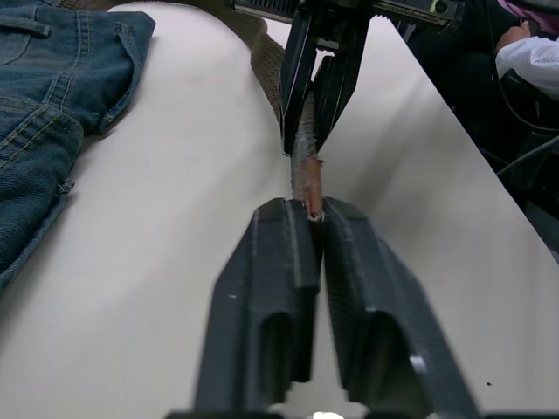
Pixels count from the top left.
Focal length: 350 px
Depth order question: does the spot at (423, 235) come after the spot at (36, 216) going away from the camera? yes
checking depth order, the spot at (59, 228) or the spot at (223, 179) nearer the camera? the spot at (59, 228)
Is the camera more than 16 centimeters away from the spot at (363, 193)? yes
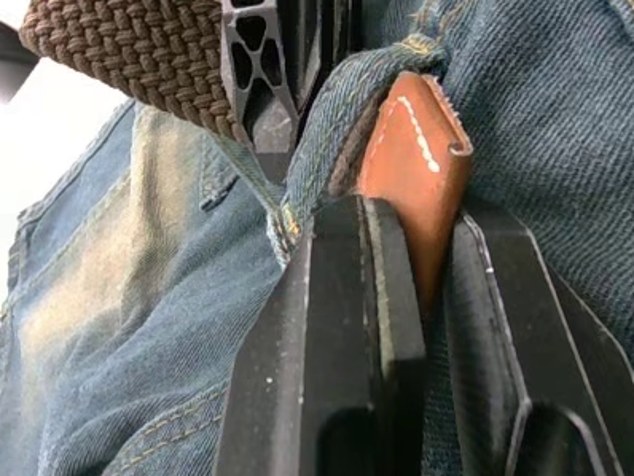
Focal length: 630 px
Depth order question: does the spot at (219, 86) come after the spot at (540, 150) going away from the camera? yes
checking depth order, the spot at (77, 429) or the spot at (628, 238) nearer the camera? the spot at (628, 238)
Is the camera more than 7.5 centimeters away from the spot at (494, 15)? yes
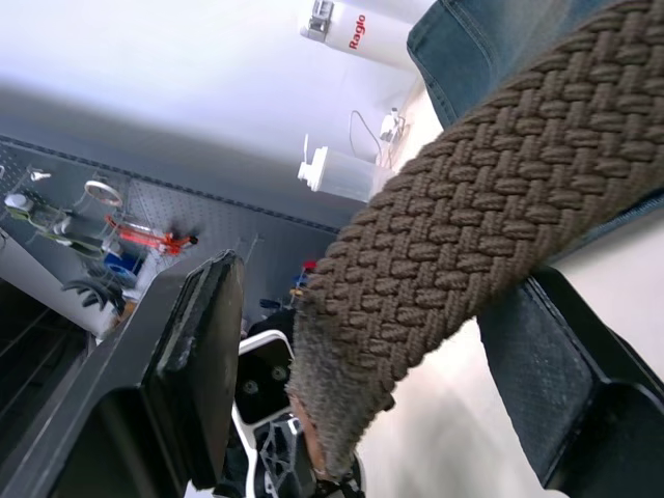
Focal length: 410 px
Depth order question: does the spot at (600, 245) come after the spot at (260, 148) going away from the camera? no
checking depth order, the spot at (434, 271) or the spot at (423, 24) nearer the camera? the spot at (434, 271)
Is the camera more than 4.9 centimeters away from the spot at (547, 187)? yes
